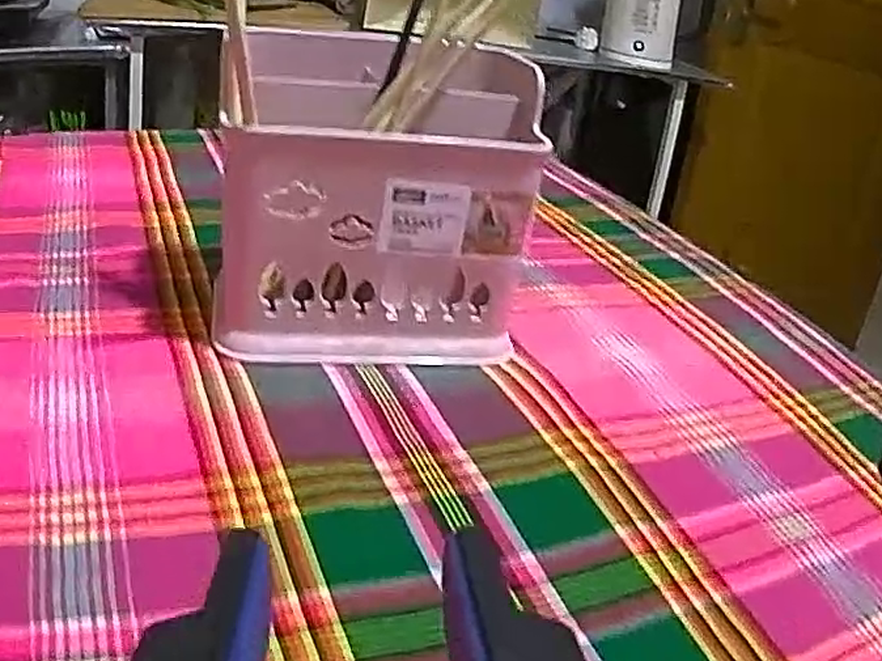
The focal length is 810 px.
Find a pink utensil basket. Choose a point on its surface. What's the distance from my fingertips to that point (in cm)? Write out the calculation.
Where the fingertips would meet: pixel (351, 554), depth ≈ 13.1 cm
Pink utensil basket: pixel (367, 245), depth ≈ 35.3 cm
Forward = object depth − fingertip depth = 35.3 − 13.1 = 22.2 cm
Right of the fingertips ≈ 0.7 cm
Down from the fingertips ≈ -7.8 cm
Distance = √(forward² + right² + down²) = √(22.2² + 0.7² + (-7.8)²) = 23.5 cm
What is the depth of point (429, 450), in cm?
32.3
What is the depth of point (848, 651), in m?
0.236
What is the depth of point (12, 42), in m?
1.131
